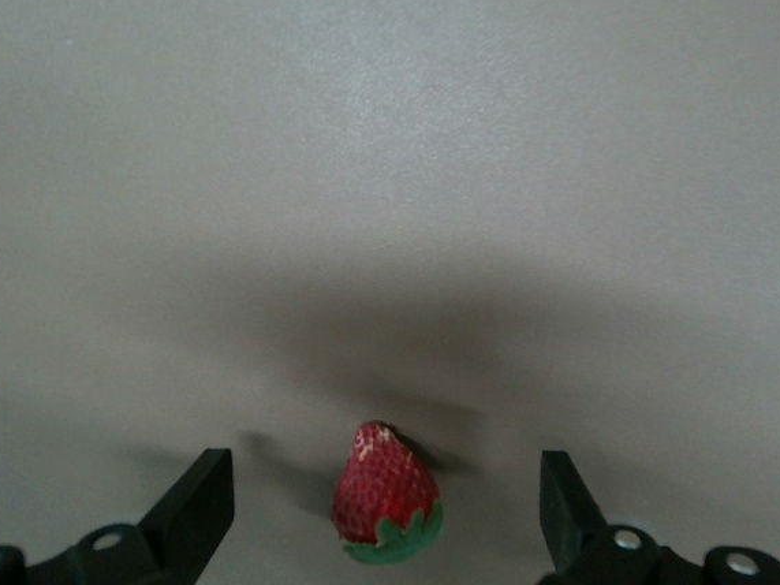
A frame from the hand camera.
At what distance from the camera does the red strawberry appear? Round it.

Approximately 6 inches.

